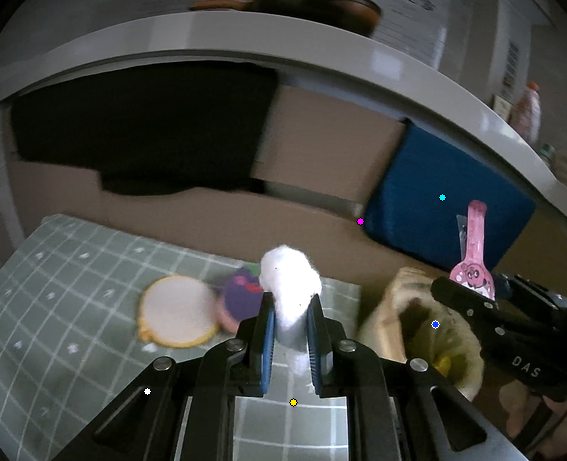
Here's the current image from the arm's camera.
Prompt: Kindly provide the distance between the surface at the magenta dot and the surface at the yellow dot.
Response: About 10.0 inches, straight-line.

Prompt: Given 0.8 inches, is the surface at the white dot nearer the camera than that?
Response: no

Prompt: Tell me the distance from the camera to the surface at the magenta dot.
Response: Close to 13.1 inches.

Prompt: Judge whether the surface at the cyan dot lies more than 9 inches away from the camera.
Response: yes

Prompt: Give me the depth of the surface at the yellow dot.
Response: 8.0 inches.

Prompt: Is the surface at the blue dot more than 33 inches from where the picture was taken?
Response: no

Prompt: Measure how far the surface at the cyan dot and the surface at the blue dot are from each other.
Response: Around 9.0 inches, point to point.

